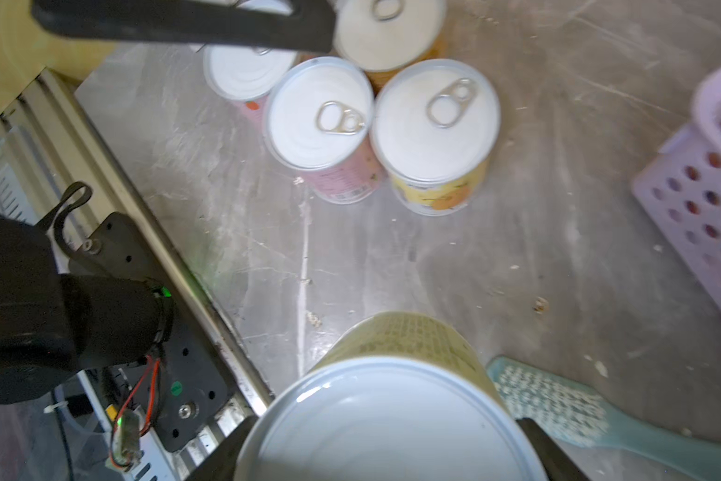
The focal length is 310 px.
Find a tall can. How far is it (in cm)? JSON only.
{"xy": [437, 108], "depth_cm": 18.9}
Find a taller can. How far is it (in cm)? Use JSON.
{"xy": [390, 7], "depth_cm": 20.8}
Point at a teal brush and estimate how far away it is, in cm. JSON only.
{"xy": [574, 414], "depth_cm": 19.3}
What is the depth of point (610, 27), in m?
0.236
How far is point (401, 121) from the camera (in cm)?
19.1
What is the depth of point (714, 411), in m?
0.186
